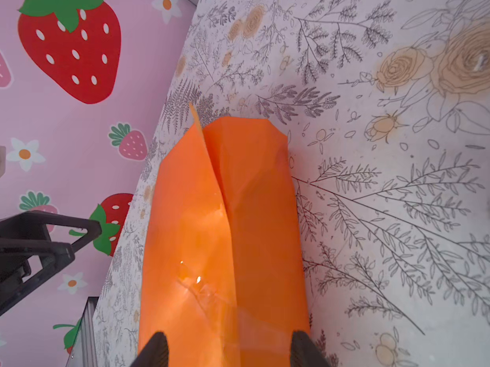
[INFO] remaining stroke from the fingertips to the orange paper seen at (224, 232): 3 in.
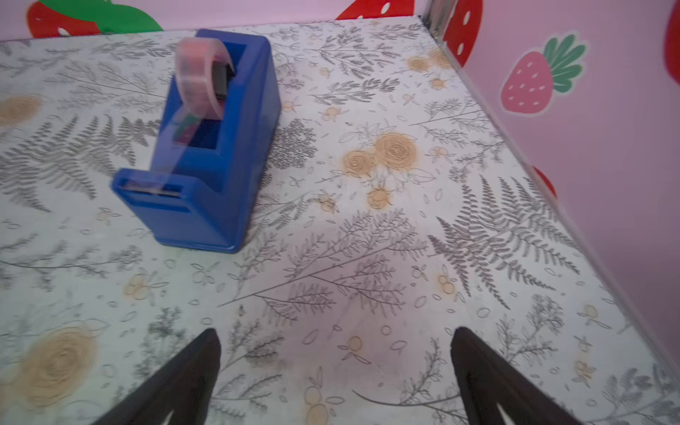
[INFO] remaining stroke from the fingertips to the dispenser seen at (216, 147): 4 in.
